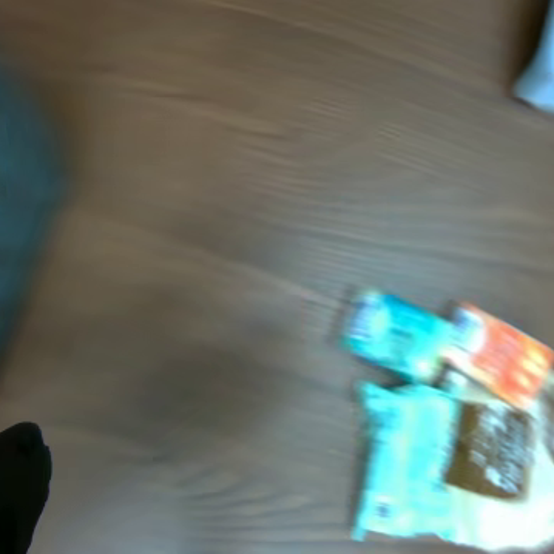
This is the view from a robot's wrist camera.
If the teal packet at pixel <398, 335> were knocked directly away from the orange packet at pixel <494, 352>, would it slide toward the left or right edge of the picture? Answer: left
A cursor meant for the teal packet at pixel <398, 335> was placed on the orange packet at pixel <494, 352> by mistake. Which direction, as seen in this photo, corrects it: left or right? Answer: left
